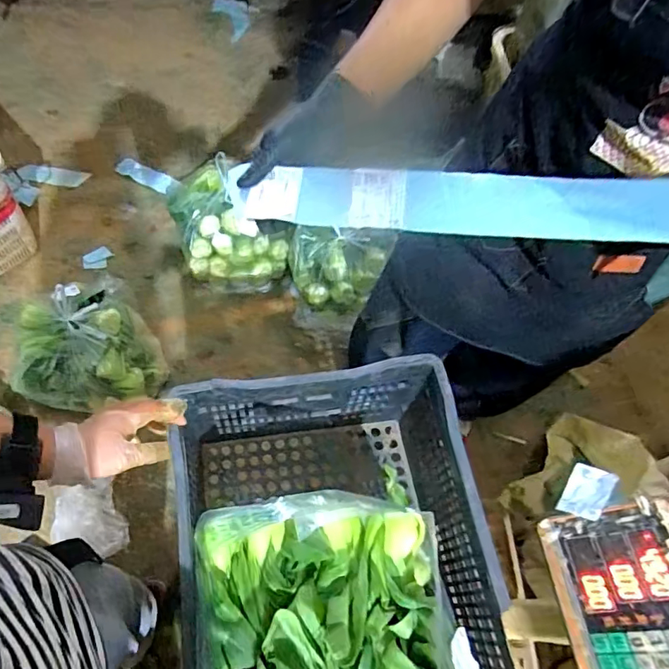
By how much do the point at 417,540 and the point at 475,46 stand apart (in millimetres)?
1664

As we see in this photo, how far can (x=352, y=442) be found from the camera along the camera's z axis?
0.892 meters

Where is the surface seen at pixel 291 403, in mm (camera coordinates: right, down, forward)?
(-76, 111, 771)

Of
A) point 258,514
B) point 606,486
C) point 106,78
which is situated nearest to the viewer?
point 258,514

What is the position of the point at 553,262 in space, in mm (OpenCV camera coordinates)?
(278, -88, 763)

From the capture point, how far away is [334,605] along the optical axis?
54.1 cm

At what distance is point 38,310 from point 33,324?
1.43 inches

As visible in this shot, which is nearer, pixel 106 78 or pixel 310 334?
pixel 310 334

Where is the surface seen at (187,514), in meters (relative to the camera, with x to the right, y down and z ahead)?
(-0.196, 0.237, 0.609)

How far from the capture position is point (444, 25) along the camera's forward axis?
24.13 inches

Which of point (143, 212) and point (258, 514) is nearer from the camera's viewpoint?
point (258, 514)

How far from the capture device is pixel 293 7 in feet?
7.376

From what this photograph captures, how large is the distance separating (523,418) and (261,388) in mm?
1012

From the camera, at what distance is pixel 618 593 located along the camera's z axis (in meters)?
0.615

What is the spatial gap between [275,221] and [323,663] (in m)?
0.494

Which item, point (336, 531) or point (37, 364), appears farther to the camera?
point (37, 364)

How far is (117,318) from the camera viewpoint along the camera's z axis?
1130 mm

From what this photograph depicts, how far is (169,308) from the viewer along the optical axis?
1.365 meters

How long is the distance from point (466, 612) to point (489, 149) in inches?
24.36

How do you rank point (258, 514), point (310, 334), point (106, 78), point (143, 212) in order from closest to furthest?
1. point (258, 514)
2. point (310, 334)
3. point (143, 212)
4. point (106, 78)

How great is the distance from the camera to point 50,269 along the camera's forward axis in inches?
56.77

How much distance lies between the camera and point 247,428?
83.0 cm

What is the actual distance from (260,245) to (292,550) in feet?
3.170
